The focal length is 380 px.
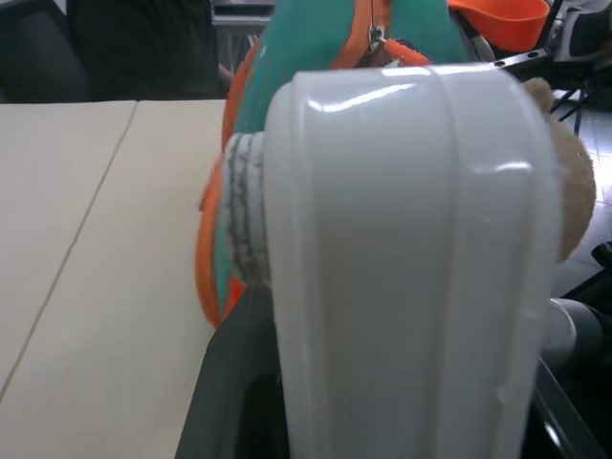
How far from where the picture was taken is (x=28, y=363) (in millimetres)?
315

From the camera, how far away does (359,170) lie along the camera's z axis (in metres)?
0.059

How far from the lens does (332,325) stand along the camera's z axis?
63mm

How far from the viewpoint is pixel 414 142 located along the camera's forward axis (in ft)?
0.195

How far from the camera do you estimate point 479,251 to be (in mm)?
61

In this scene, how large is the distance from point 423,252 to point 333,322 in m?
0.019

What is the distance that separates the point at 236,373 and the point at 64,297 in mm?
379

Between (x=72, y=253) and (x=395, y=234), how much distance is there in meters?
0.439

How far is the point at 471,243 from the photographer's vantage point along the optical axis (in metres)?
0.060

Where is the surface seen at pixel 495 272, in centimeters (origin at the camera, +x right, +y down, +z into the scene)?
(3.1, 0.7, 6.1)

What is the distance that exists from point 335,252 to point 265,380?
0.025m

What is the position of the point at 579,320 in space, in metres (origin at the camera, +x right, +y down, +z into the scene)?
(0.293, 0.096, 0.398)

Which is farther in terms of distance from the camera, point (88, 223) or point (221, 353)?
point (88, 223)

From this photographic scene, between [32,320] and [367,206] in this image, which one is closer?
[367,206]

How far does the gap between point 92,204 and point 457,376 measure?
499 mm

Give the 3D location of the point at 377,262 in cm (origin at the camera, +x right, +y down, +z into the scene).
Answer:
(1.2, 0.5, 6.2)

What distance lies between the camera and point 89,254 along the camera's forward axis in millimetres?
407

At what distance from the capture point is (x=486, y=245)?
0.198 feet

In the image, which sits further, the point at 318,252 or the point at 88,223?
the point at 88,223

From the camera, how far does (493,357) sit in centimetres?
6.4
